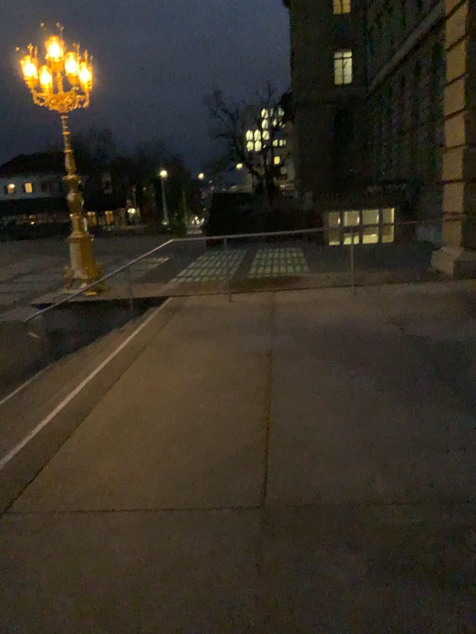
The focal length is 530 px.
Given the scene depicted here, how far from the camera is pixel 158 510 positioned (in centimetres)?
273

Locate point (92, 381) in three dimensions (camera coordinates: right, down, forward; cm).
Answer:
(-136, 67, 496)

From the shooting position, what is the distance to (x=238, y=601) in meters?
2.07

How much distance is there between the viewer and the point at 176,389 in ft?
14.6

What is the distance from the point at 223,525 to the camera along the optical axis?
256cm

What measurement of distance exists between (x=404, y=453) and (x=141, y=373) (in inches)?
102

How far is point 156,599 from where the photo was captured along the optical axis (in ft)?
6.92

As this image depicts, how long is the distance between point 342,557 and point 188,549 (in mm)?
684

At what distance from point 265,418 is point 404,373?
1370 millimetres

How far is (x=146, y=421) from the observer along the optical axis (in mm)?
3854

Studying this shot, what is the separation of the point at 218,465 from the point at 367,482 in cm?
87

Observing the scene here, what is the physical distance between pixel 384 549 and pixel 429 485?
601 millimetres

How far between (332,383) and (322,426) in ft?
2.62

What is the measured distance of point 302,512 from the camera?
2.61 meters

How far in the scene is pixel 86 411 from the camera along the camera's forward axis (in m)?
4.14

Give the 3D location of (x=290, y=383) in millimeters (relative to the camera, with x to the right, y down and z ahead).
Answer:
(440, 612, 4379)

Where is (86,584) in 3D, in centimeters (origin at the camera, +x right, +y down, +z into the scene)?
(-63, 116, 222)

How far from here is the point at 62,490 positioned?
9.82ft
